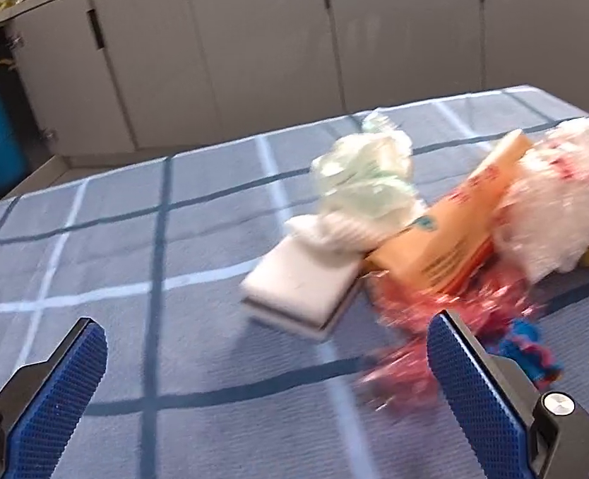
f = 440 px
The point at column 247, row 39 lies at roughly 121.0 centimeters from the camera.
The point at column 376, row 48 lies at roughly 113.4 centimeters from the camera.
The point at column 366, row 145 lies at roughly 25.0 centimeters from the camera.
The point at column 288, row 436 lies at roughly 20.4 centimeters from the camera.
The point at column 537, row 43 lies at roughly 98.8 centimeters from the camera.
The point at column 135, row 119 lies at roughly 149.6 centimeters from the camera.
